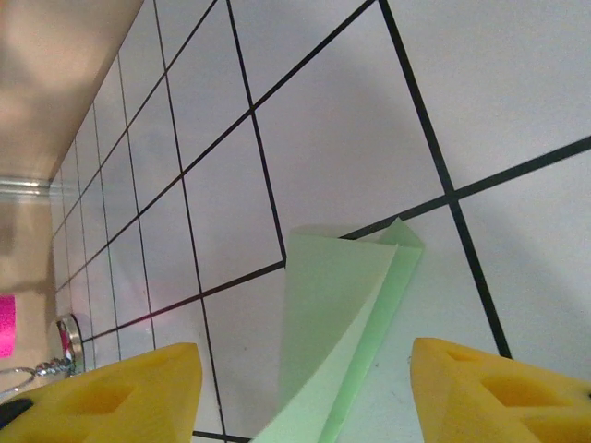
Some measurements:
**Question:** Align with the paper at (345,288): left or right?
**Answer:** right

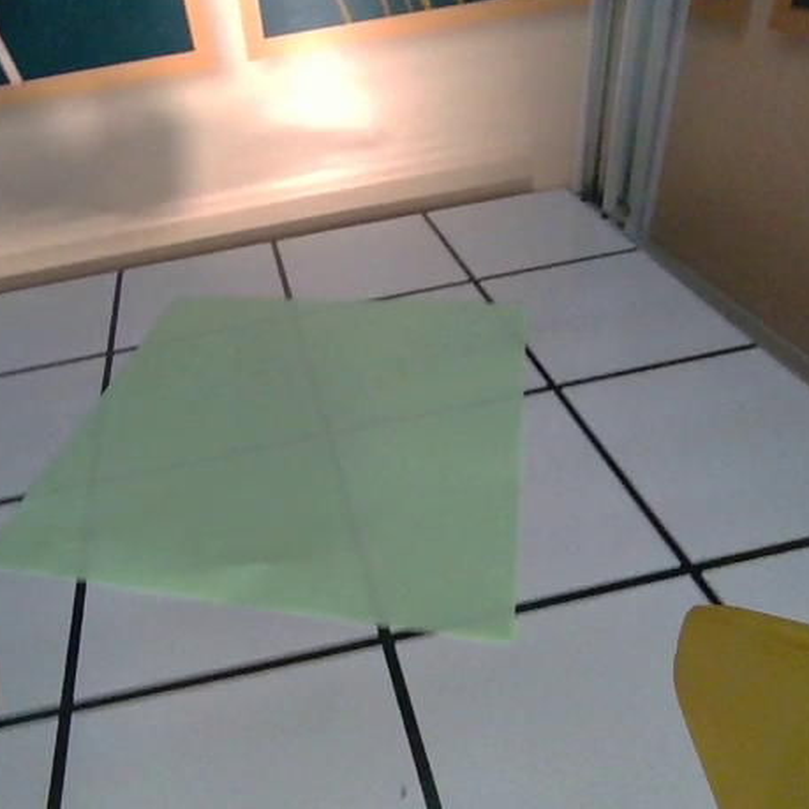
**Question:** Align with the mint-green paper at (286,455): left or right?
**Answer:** left

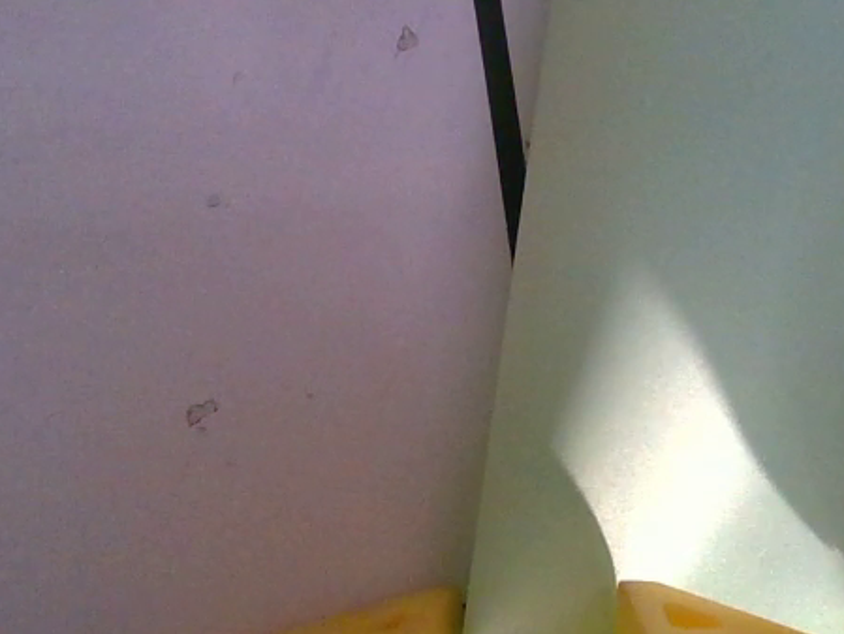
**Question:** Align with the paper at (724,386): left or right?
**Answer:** right

